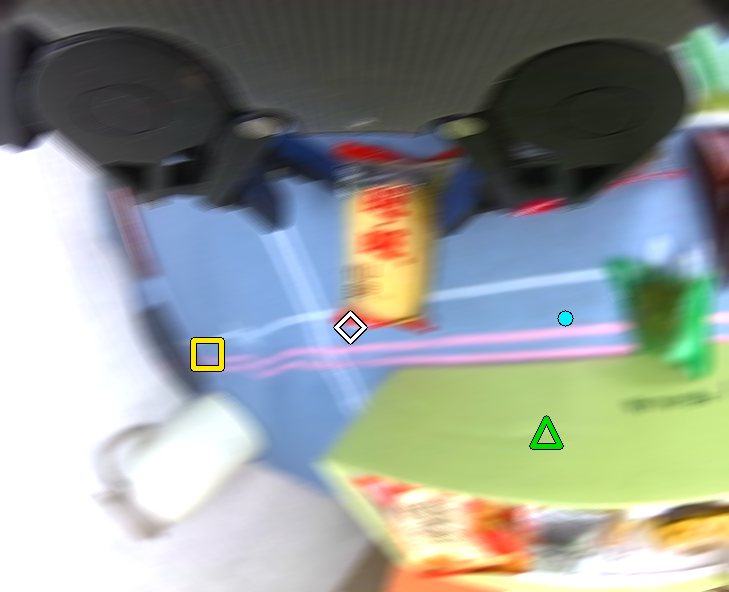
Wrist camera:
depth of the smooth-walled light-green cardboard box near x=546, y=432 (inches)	5.0
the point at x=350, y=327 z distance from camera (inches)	9.7
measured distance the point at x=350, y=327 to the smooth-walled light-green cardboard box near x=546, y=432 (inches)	6.0
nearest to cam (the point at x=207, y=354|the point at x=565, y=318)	point at x=565, y=318
